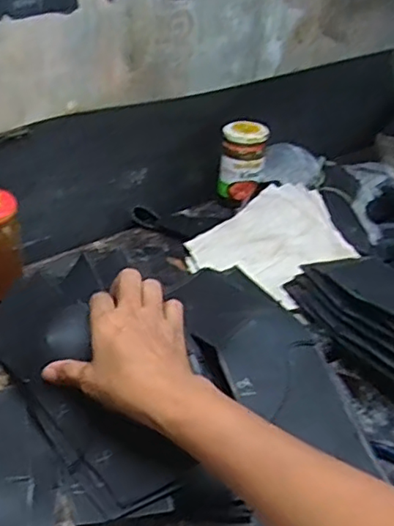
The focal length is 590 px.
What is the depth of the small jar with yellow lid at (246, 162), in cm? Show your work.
Opposite edges: (244, 119), (236, 206)
Real size ≈ 11.8 cm
Size in pixels = √((244 - 236)² + (206 - 119)²) = 87 px
Depth = focal length × real size / size in pixels = 590 × 11.8 / 87 = 80.0 cm
